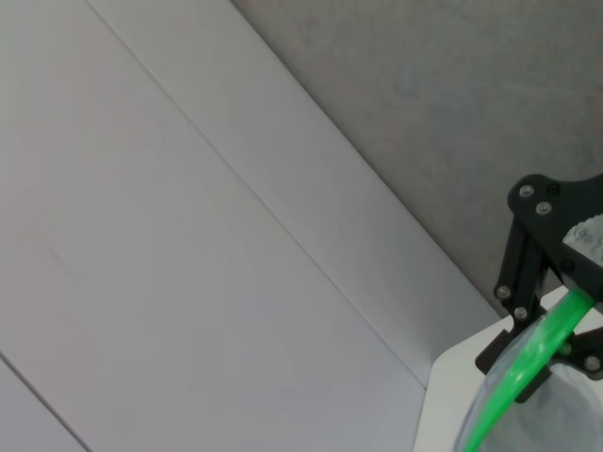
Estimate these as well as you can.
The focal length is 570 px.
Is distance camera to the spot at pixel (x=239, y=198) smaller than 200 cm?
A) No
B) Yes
B
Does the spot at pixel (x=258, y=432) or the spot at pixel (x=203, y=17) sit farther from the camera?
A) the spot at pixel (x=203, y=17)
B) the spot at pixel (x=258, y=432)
A
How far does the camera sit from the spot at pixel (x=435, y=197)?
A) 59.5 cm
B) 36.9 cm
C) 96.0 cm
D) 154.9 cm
C
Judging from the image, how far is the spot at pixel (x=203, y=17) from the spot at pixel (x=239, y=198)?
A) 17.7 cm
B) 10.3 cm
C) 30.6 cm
C
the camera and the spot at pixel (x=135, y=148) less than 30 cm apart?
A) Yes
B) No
B
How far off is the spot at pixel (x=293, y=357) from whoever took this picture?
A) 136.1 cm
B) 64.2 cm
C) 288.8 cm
B
